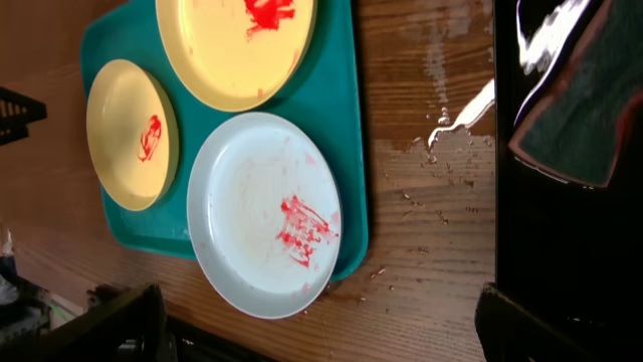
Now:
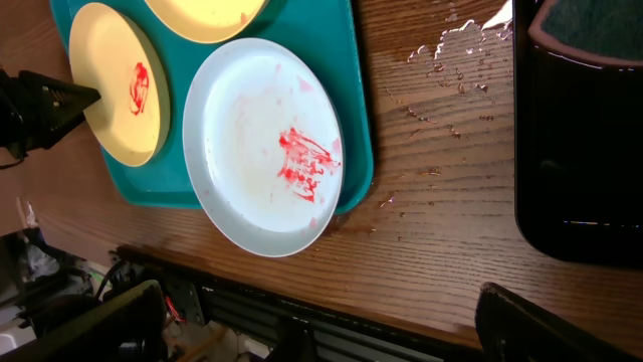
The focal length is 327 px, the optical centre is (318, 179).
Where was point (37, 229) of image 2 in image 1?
[11, 258]
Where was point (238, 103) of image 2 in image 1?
[246, 165]
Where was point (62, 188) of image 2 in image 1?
[50, 220]
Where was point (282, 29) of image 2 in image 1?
[295, 108]
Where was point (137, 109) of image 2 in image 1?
[144, 156]
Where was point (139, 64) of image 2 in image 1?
[154, 117]
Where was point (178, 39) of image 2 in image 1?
[196, 102]
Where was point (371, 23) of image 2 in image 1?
[375, 114]
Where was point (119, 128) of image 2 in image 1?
[122, 170]
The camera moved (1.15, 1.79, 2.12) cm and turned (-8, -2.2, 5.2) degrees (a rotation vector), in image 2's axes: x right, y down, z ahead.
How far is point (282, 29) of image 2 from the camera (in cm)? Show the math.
Match in image 1: (295, 108)
Lens distortion: small
Without the rotation = (295, 108) rotated by (8, 2.2, -5.2) degrees = (298, 61)
Shift in y = 61 - 29 = 32 px
Pixels from centre = 61 - 179 = -118 px
Depth = (focal length × move down - pixels from centre × move ahead) / shift = (327 × 1.79 - (-118) × 2.12) / 32 = (585.33 - (-250.16)) / 32 = 835.49 / 32 = 26.1 cm
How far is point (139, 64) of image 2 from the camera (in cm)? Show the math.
Match in image 1: (154, 117)
Lens distortion: small
Without the rotation = (154, 117) rotated by (8, 2.2, -5.2) degrees = (157, 85)
Shift in y = 85 - 64 = 21 px
Pixels from centre = 85 - 179 = -94 px
Depth = (focal length × move down - pixels from centre × move ahead) / shift = (327 × 1.79 - (-94) × 2.12) / 21 = (585.33 - (-199.28)) / 21 = 784.61 / 21 = 37.4 cm
